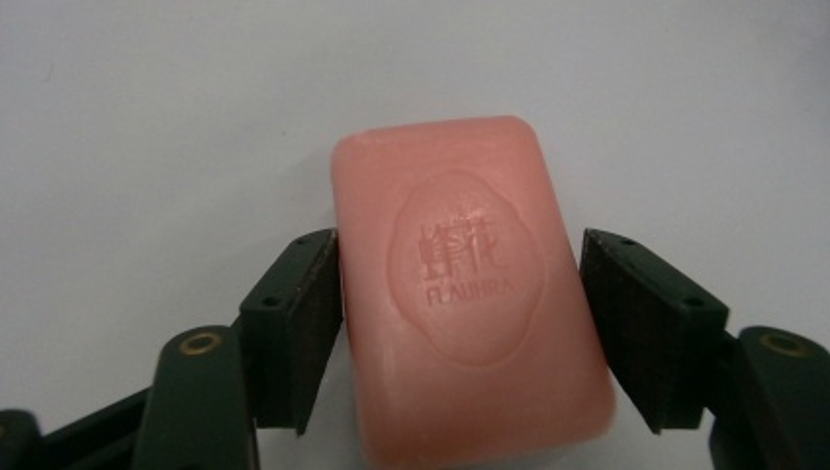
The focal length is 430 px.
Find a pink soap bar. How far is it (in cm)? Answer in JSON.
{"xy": [482, 382], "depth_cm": 7.4}
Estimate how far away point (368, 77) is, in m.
0.14
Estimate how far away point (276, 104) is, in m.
0.14
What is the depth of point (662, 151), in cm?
13.7
